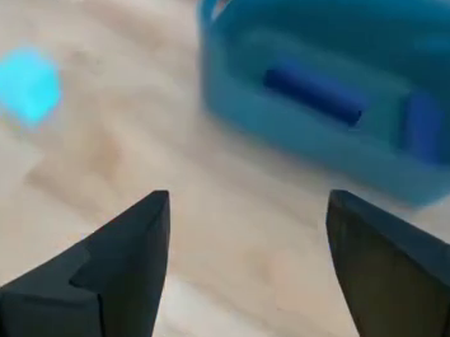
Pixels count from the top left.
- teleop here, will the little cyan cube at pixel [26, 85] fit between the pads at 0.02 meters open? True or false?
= False
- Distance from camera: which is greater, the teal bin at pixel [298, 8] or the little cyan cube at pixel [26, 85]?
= teal bin
